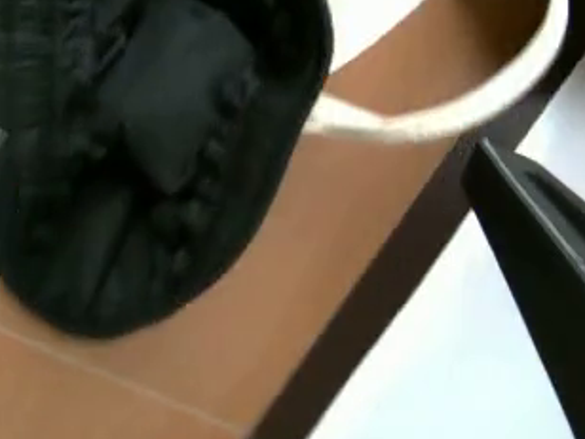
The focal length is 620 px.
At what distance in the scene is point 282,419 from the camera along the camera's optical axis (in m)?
0.811

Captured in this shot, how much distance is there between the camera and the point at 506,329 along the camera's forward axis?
67.1 centimetres

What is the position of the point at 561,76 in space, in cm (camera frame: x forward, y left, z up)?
(75.6, -30.5, 16.6)

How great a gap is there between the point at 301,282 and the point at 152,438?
0.265 metres

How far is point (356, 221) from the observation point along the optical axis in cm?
77.8

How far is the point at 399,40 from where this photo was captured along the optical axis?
0.718 m

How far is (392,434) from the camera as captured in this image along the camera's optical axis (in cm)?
72.2

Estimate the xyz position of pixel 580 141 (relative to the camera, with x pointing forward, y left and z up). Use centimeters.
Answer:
(70.7, -30.3, 8.4)

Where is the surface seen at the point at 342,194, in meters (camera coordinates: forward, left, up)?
(0.759, -0.057, 0.030)

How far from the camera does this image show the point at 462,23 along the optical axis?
2.444 ft

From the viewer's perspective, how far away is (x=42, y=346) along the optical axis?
0.654m

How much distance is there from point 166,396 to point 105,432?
83mm

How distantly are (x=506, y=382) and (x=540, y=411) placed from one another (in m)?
0.045

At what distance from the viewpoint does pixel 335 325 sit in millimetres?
814

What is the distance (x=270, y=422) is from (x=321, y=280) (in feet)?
0.656

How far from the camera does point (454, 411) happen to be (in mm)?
672

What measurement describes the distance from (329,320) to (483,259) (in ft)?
0.664
